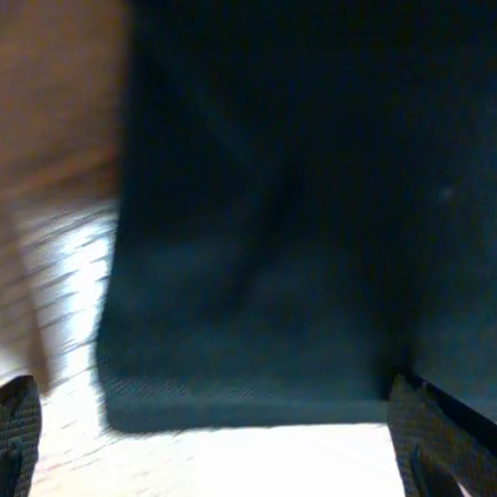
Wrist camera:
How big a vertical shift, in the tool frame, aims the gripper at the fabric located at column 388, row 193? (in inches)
On the wrist cam picture, the fabric located at column 388, row 193 is away from where the fingers aim, vertically, by 1.8 inches up.
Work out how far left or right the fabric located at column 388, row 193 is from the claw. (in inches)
I need to move sideways to line up with the fabric located at column 388, row 193, and the move is 1.3 inches to the right.
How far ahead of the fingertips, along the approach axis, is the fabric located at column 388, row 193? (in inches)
Projected onto the approach axis, the distance from the fingertips to the fabric located at column 388, row 193 comes to 0.2 inches.
